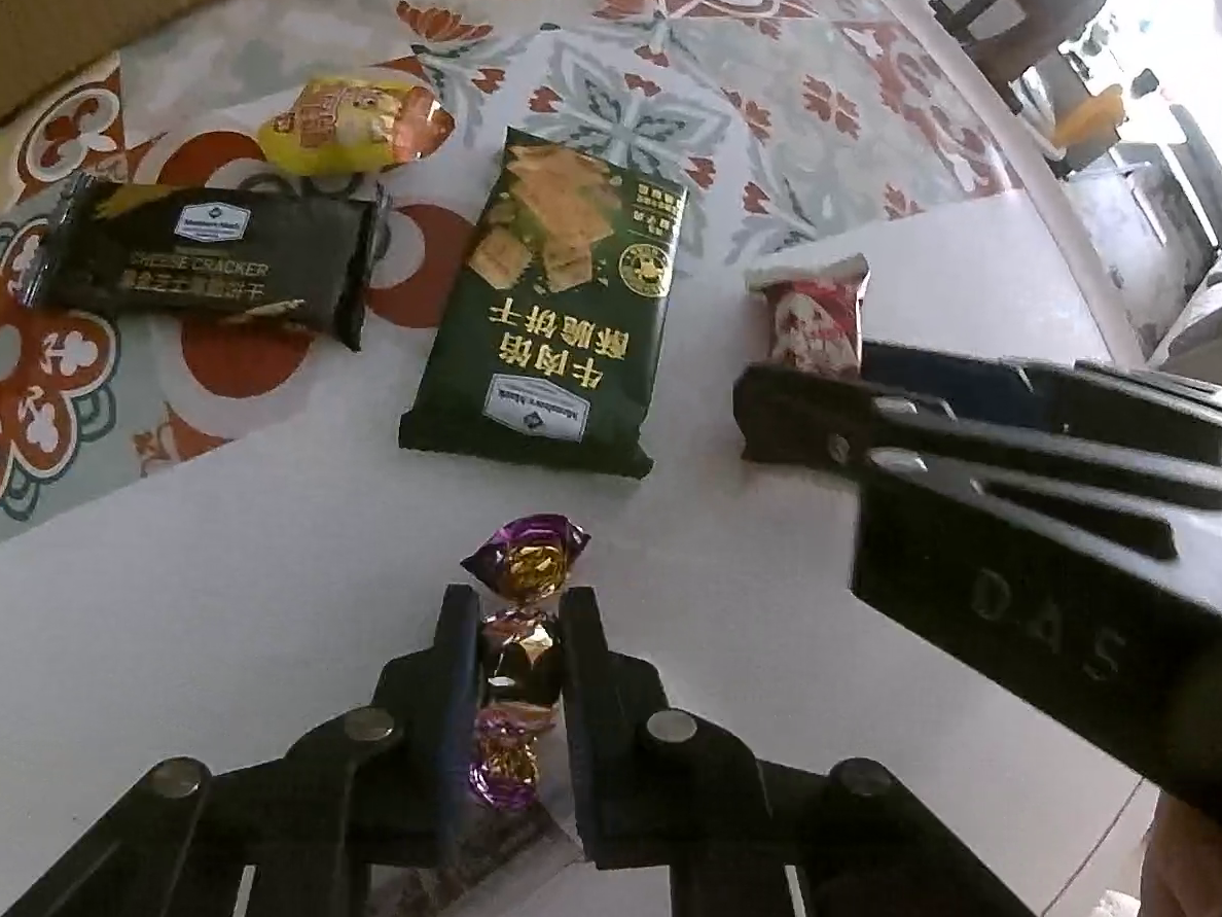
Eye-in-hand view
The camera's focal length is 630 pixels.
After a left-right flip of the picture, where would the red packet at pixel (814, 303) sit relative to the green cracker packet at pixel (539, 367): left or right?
left

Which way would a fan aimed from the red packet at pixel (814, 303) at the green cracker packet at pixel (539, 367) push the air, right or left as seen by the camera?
left

